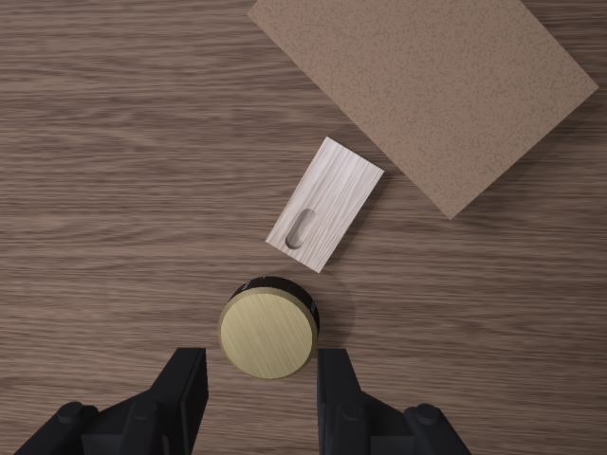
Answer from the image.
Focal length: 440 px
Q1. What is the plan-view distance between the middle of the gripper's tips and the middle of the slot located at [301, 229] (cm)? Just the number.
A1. 2.7

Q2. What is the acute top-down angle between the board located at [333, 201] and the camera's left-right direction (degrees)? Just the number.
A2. 60

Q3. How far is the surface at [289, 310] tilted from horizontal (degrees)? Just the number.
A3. 0

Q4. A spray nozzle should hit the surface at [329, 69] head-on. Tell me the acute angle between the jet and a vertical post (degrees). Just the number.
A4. 0

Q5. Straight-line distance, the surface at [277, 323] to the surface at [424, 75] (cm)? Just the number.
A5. 21.8

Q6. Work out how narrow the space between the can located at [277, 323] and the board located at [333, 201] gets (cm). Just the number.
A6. 2.2

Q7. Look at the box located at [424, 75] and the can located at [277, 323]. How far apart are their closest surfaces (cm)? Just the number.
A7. 12.9

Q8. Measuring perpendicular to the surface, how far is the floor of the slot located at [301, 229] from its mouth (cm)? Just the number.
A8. 1.0

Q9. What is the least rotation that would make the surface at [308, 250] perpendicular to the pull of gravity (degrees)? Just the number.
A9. 0

